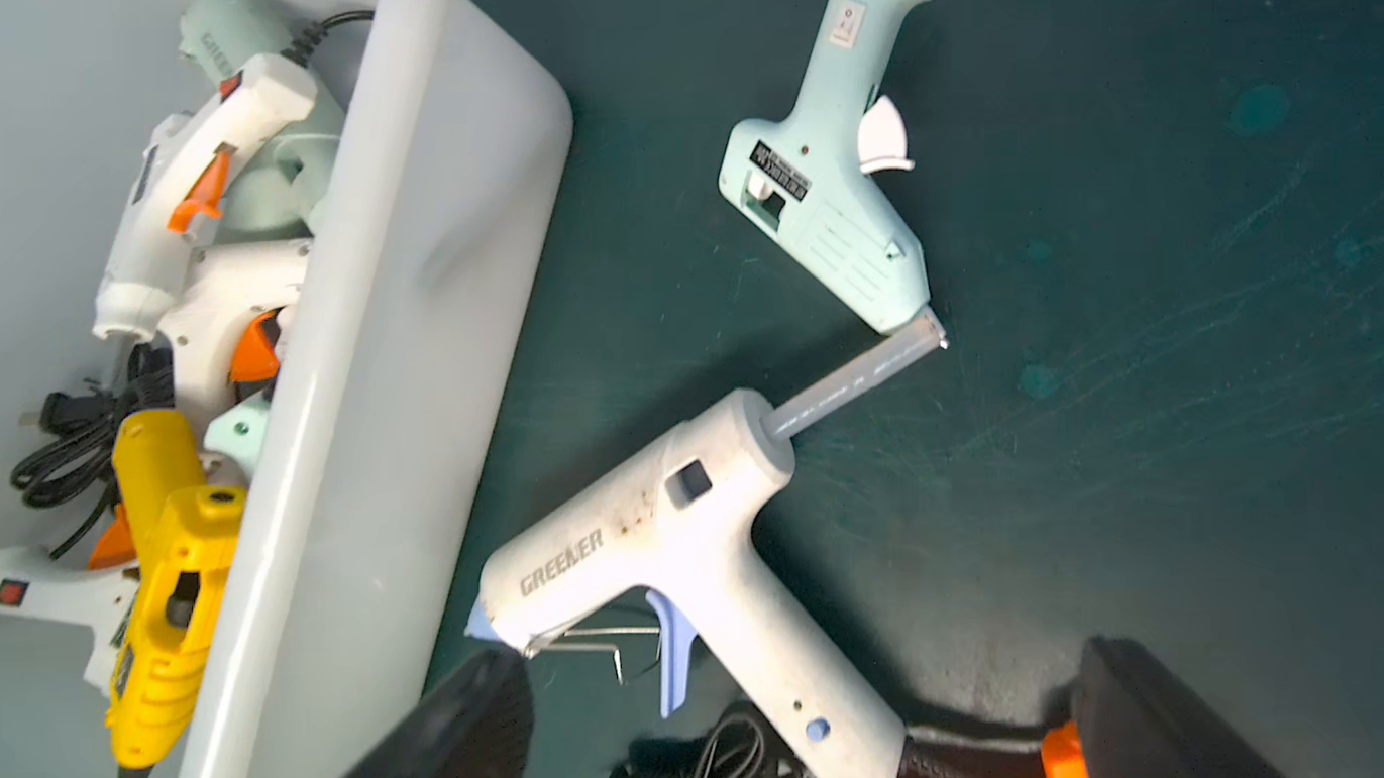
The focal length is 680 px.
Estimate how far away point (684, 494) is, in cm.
25.6
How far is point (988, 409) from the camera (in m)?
0.262
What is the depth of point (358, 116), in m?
0.201
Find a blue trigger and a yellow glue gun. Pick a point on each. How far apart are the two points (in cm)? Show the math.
Blue trigger: at (672, 626), depth ≈ 27.4 cm
Yellow glue gun: at (181, 512), depth ≈ 26.6 cm
Offset in the image plane ≈ 19.7 cm
Depth offset = 27.4 - 26.6 = 0.8 cm
Straight-line distance = √(offset in the image plane² + depth offset²) = √(19.7² + 0.8²) = 19.7 cm
